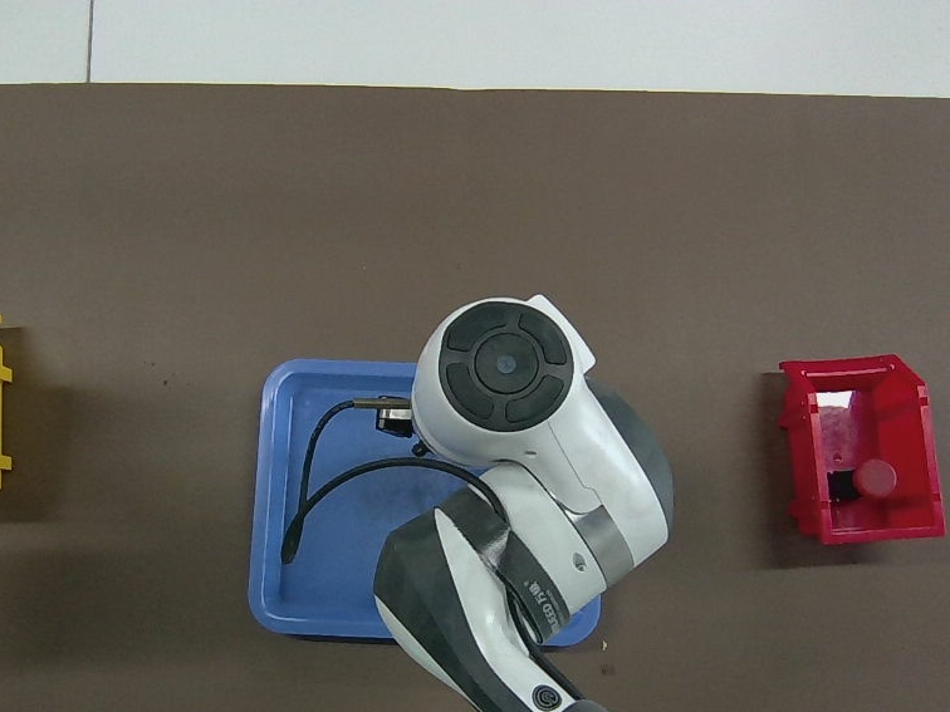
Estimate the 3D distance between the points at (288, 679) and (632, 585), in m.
0.348
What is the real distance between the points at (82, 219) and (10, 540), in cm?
33.2
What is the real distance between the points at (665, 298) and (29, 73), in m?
0.707
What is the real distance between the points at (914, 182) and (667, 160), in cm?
25.4
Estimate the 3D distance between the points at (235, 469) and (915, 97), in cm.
80.1
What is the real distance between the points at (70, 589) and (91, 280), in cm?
31.2
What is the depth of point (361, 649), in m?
0.835
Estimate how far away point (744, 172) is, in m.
0.889
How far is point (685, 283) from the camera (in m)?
0.883
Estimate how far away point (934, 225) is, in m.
0.883
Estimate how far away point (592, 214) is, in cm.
88.6
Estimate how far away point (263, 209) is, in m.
0.887
